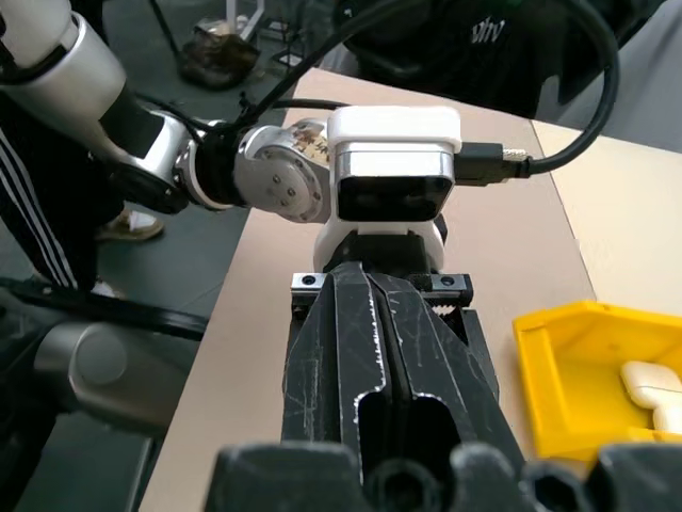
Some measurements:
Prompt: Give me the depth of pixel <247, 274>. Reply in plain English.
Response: Close to 39.1cm.

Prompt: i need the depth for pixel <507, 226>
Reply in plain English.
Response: The depth is 50.2cm.

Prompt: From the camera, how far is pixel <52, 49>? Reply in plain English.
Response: I'd estimate 23.6cm.

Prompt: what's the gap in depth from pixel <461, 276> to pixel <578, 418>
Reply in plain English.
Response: Pixel <578, 418> sits 18.2cm further back.

